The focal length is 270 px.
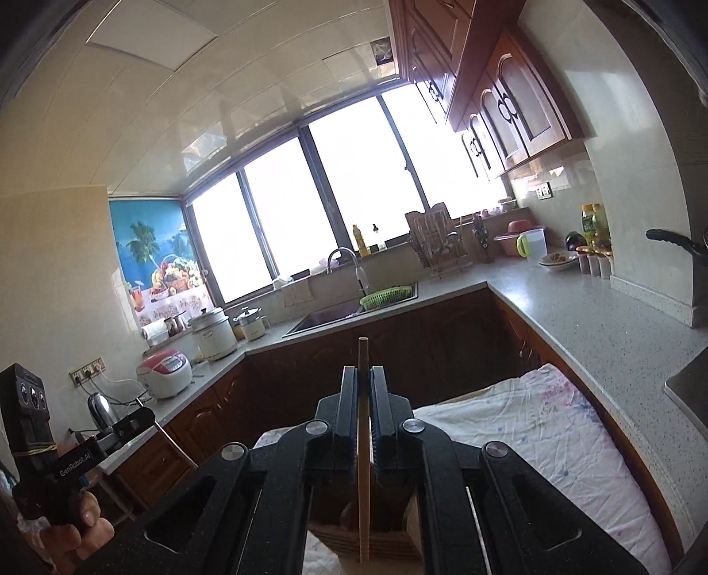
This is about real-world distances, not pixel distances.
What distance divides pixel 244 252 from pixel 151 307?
3.147 feet

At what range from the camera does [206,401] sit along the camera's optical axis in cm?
117.2

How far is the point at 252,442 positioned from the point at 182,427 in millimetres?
489

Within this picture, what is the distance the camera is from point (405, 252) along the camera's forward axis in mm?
1772

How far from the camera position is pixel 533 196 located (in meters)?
1.419

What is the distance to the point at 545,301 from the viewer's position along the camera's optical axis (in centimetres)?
71.3

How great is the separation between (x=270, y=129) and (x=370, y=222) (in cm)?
117.5

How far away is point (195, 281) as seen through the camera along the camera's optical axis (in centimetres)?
214.3

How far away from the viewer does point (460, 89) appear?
2.978ft

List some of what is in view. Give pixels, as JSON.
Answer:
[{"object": "light wooden chopstick", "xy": [364, 487]}, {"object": "holder", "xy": [392, 544]}]

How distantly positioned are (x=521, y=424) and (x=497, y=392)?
11.5 centimetres

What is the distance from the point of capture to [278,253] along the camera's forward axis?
2197mm

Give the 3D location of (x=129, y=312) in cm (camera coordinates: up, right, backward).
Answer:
(-6.1, -148.6, -129.8)

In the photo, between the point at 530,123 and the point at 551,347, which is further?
the point at 530,123

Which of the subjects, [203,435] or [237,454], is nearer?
[237,454]

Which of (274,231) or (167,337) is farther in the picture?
(274,231)

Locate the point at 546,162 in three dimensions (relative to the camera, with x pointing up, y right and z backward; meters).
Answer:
(0.754, 1.002, -1.059)

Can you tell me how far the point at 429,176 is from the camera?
183.1 cm
